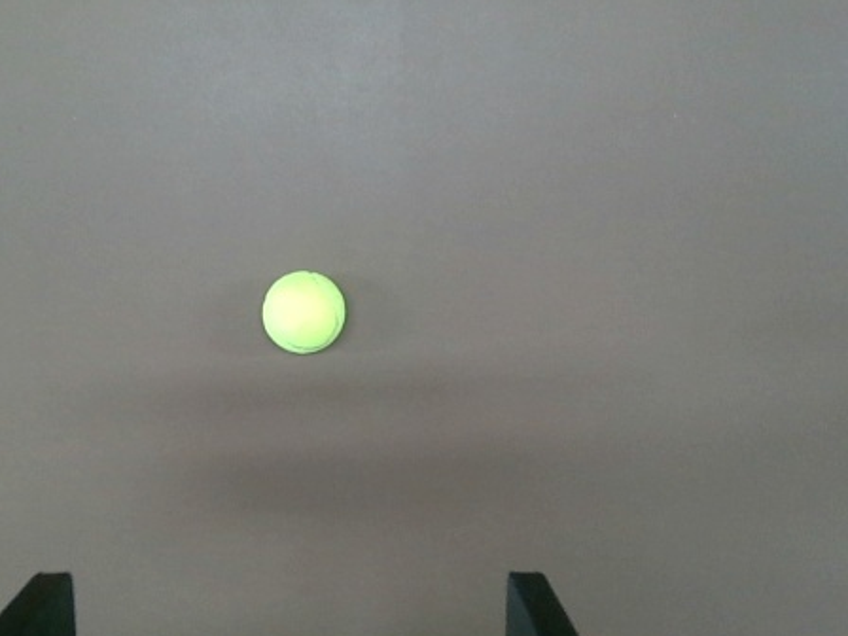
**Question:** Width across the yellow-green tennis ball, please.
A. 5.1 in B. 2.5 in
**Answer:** B. 2.5 in

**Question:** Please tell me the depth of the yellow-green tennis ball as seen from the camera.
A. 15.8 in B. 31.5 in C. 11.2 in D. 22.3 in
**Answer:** D. 22.3 in

